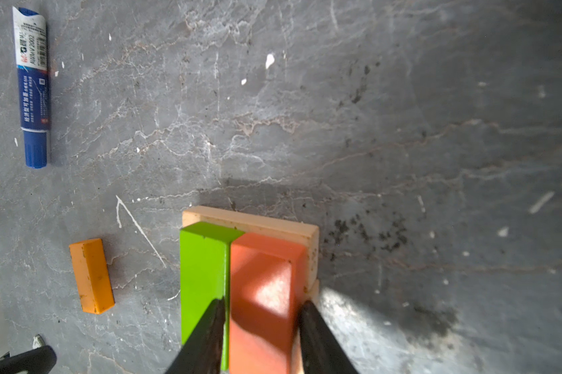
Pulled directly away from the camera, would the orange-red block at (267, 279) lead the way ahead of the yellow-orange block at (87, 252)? no
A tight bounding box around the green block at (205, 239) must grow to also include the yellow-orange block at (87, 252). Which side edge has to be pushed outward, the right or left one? left
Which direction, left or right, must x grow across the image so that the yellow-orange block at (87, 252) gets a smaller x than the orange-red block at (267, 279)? right
